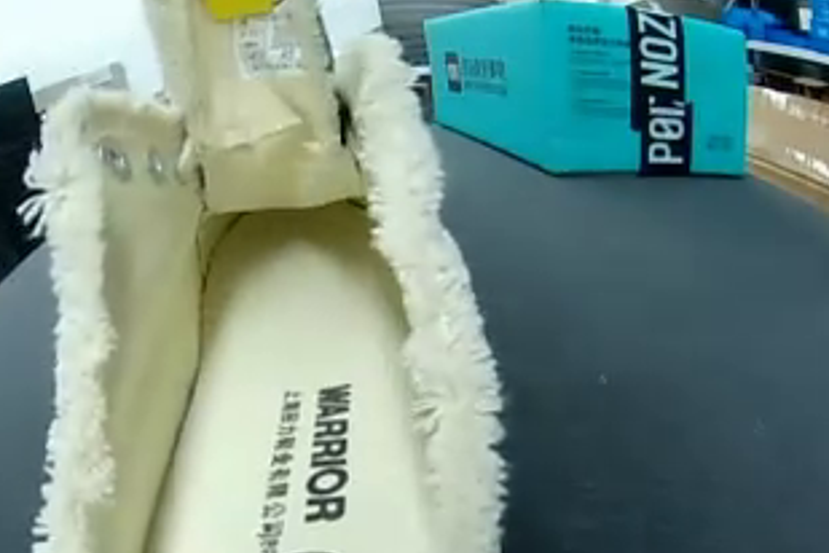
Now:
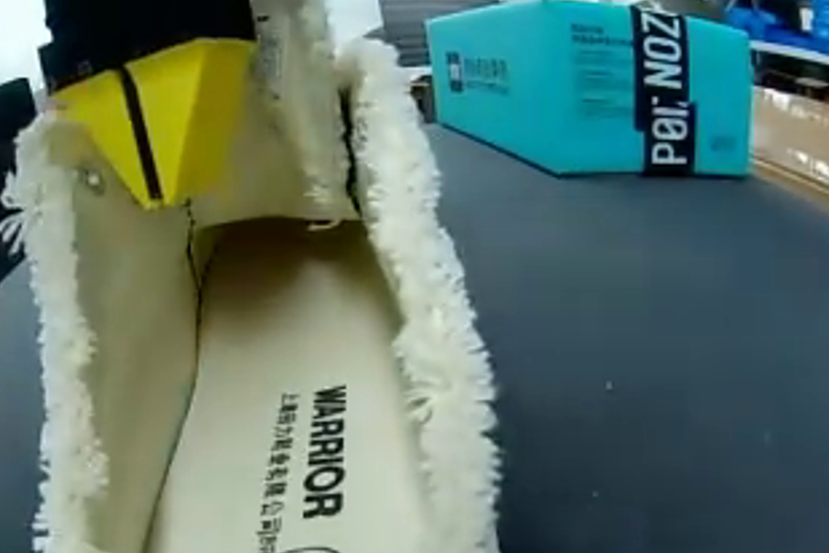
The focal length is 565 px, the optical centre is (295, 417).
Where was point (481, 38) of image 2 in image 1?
[479, 39]
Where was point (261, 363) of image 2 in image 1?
[265, 362]
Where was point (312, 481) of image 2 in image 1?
[315, 484]
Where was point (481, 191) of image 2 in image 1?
[480, 192]
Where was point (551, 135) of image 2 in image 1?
[549, 135]
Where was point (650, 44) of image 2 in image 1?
[646, 44]
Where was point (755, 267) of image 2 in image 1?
[752, 264]
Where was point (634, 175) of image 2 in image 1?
[631, 174]
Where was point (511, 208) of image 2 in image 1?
[509, 207]
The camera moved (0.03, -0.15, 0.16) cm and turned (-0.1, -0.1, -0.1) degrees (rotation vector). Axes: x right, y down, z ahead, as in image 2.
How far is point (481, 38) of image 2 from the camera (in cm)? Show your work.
Same point in image 1: (479, 39)
Lens distortion: too large to triangulate
Depth by eye ≈ 42.9 cm
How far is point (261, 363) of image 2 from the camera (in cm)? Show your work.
Same point in image 1: (265, 362)
Lens distortion: small
Corrected for the turn = (265, 362) rotated by (0.1, 0.1, 0.1) degrees = (266, 361)
Disparity in x = 266 - 261 = 5 px, too small to triangulate
Depth by eye ≈ 13.1 cm
